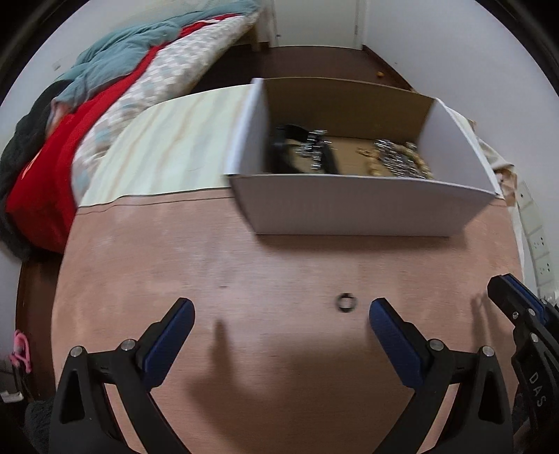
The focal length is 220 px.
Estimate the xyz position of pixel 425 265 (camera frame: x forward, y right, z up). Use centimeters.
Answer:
(14.4, 11.7, -2.3)

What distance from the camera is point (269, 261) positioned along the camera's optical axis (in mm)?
156

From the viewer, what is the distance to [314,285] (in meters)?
0.15

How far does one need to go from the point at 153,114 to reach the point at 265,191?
0.32m

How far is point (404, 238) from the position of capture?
0.15 meters

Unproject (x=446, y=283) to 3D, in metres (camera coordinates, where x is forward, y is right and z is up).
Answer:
(0.136, 0.138, -0.038)

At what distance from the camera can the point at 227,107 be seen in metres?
0.25

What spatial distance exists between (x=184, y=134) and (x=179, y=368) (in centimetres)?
25.6

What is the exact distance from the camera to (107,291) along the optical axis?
151mm

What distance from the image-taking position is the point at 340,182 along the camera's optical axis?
0.10 meters

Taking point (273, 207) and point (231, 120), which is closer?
point (273, 207)

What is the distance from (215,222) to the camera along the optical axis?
173 mm

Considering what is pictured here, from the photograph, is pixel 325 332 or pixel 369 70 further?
pixel 369 70

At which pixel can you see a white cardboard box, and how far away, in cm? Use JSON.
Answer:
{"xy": [349, 210], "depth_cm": 12.5}

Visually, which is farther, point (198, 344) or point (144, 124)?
point (144, 124)

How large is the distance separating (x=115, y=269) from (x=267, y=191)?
170 mm

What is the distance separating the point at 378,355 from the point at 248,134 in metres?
0.17

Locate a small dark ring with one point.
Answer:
[346, 302]

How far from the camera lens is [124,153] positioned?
0.768 ft
